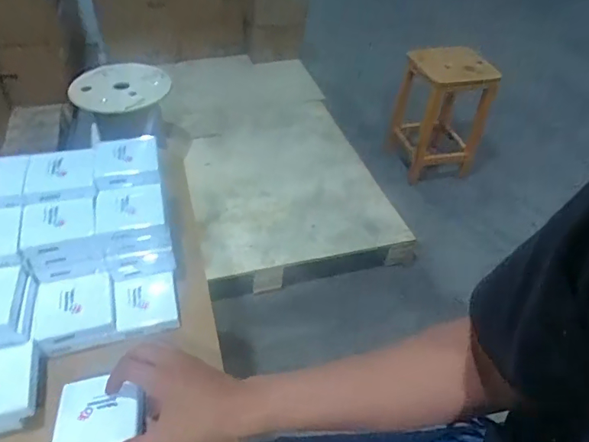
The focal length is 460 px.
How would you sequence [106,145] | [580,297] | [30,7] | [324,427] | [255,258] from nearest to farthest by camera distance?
[580,297] → [324,427] → [106,145] → [255,258] → [30,7]

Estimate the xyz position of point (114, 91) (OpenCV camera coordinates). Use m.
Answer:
(-0.609, -0.437, 1.541)

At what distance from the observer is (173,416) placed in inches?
17.78

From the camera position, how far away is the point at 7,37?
5.570ft

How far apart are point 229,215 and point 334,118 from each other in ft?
2.477

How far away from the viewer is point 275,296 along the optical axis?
1585 millimetres

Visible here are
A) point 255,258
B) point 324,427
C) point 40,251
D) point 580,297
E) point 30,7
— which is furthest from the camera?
point 30,7

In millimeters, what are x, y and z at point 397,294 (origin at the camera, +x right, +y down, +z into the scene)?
(372, 266, 1642)

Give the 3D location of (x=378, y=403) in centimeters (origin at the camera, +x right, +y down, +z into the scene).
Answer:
(8.3, 17.9, 44.8)

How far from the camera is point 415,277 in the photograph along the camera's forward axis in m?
1.679

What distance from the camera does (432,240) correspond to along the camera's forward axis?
6.002 feet

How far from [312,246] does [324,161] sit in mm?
463

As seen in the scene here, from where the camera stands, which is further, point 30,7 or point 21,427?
point 30,7

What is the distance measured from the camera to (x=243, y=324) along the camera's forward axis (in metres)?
1.572

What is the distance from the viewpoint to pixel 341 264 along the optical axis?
5.233 feet

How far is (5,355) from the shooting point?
0.512 metres

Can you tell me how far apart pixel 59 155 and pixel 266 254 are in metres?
0.965

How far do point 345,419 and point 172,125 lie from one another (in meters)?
1.666

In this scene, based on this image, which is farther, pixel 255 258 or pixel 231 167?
pixel 231 167

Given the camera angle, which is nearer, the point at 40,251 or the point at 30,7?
the point at 40,251

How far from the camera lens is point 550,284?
0.280 m

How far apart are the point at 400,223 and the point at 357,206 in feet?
0.569

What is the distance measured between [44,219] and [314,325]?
120.2 centimetres
